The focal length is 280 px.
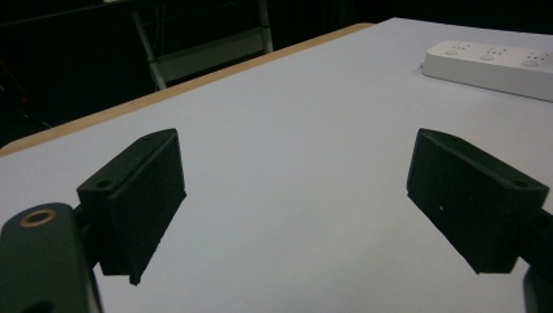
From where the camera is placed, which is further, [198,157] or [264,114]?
[264,114]

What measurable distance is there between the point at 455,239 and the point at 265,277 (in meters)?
0.139

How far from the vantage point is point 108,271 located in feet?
0.240

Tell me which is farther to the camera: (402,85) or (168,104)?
(168,104)

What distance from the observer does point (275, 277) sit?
0.193 meters

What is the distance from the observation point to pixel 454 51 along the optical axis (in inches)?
15.15

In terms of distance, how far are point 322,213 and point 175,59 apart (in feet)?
4.700

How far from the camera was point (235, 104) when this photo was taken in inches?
16.54

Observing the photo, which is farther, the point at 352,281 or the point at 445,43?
the point at 445,43

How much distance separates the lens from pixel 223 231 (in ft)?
0.757

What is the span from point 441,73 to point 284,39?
1948 mm

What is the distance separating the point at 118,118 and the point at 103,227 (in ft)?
1.436

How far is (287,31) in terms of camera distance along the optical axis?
83.76 inches

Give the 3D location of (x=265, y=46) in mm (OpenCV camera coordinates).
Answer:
(-55, -538, 1376)

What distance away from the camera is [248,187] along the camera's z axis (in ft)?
0.886

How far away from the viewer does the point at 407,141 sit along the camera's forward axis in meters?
0.292

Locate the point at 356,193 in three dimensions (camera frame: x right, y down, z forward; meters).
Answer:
(0.069, 0.032, 0.244)
